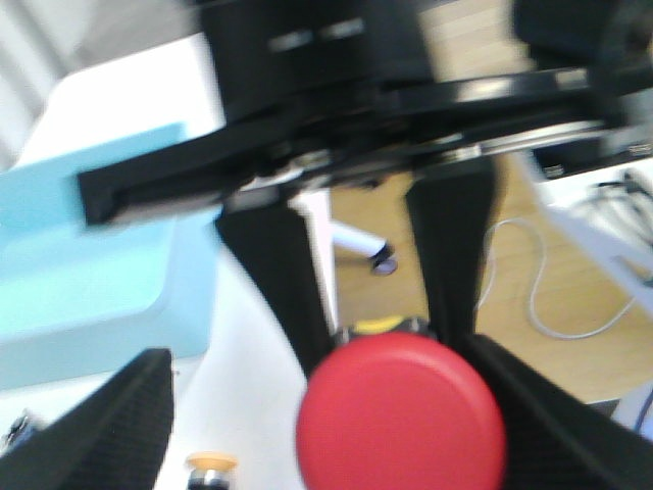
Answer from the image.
Q1. The yellow-capped button at (211, 471) is how far from the camera?
A1. Approximately 32.3 centimetres.

Q2. Point (437, 89) is how far from the camera?
A2. Approximately 14.1 centimetres.

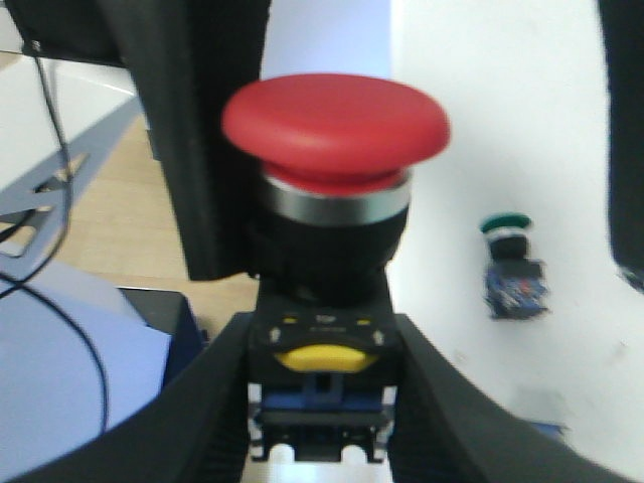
Q3. Point (567, 123) is how far from the camera?
A3. Approximately 44.2 centimetres.

Q4. The red cap at (334, 120) is how far from the camera?
A4. Approximately 8.3 centimetres.

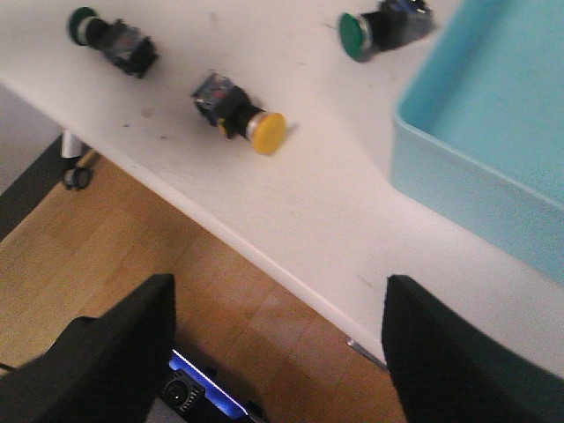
Q5. The yellow button at (241, 115) is how far from the camera?
A5. Approximately 36.2 centimetres.

Q6. Point (382, 125) is how far from the camera?
A6. Approximately 37.4 centimetres.

